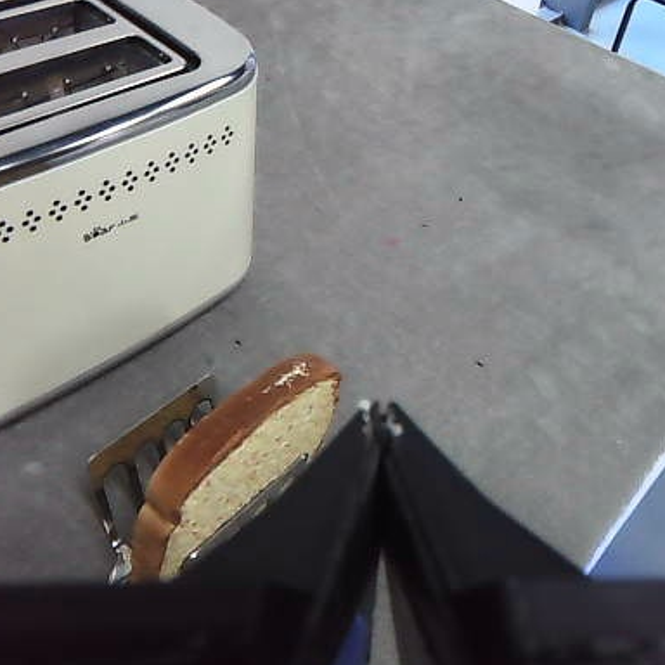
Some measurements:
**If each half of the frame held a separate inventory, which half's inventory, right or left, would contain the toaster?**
Left

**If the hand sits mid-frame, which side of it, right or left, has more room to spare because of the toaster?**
Right

